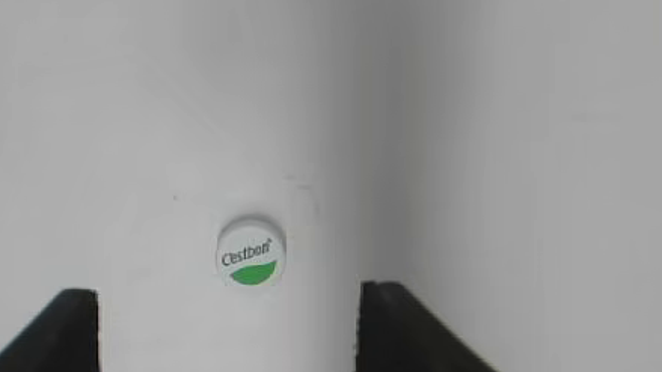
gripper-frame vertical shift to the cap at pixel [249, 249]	Down 8.6 cm.
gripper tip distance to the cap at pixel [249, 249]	20.4 cm.
